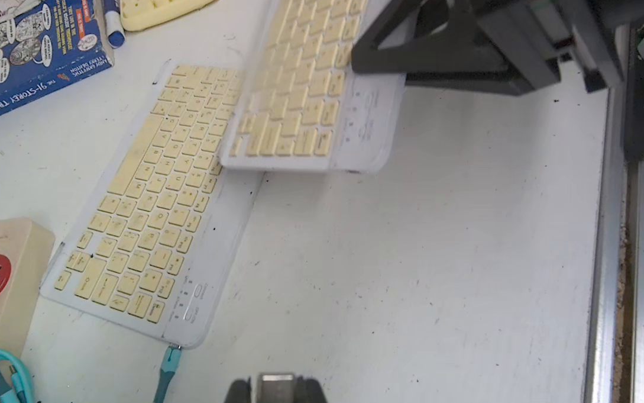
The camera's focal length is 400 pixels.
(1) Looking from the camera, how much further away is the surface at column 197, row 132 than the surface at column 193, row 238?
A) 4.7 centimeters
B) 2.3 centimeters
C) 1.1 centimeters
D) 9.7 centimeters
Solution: A) 4.7 centimeters
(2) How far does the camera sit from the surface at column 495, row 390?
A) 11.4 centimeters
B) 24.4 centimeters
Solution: B) 24.4 centimeters
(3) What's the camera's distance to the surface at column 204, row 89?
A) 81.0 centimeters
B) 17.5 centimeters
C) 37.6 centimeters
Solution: C) 37.6 centimeters
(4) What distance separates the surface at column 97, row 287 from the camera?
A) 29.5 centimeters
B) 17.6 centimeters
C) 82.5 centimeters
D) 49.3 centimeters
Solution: A) 29.5 centimeters
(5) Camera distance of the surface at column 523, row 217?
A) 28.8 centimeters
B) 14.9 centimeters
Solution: A) 28.8 centimeters
